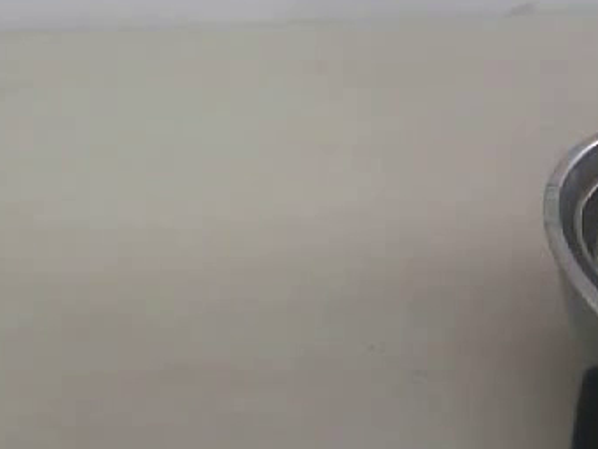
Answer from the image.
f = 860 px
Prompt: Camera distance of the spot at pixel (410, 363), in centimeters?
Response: 37.2 centimeters

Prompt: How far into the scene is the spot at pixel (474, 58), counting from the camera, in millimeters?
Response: 643 millimeters

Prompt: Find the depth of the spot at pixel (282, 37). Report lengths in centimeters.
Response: 66.4 centimeters

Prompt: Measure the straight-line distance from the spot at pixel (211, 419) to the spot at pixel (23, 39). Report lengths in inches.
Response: 16.0 inches

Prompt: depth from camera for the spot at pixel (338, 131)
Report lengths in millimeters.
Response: 541 millimeters

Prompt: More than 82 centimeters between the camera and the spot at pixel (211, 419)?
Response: No

